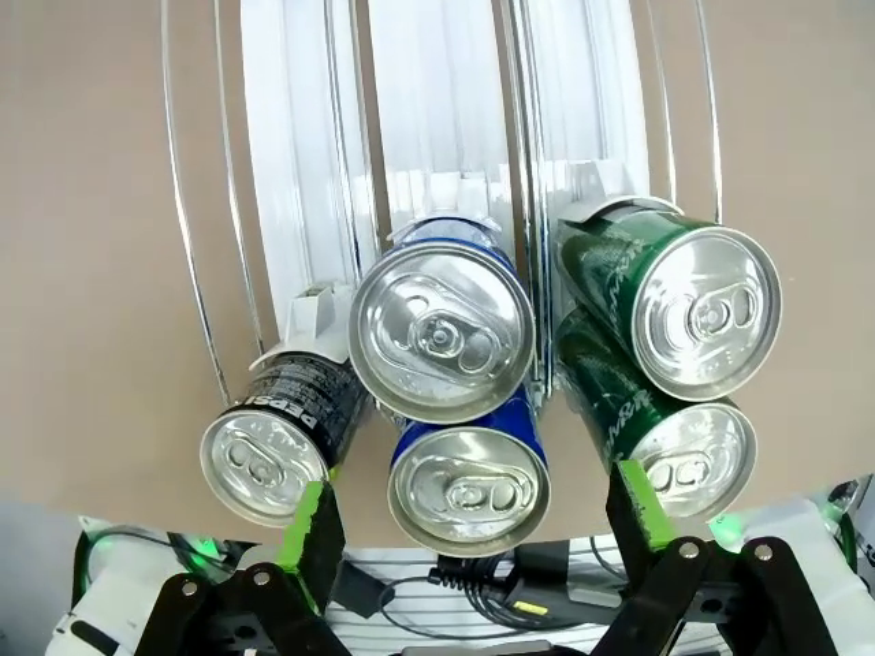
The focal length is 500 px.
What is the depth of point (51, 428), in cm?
32.5
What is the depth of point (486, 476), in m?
0.15
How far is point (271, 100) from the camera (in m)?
0.24
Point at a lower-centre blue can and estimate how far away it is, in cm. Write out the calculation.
Position in the image: (469, 484)
Opposite edges: (390, 505), (545, 459)
Size in pixels = sqrt((545 - 390)^2 + (505 - 459)^2) = 162 px
True size ≈ 5.1 cm
Depth = focal length * true size / size in pixels = 500 * 5.1 / 162 = 15.7 cm
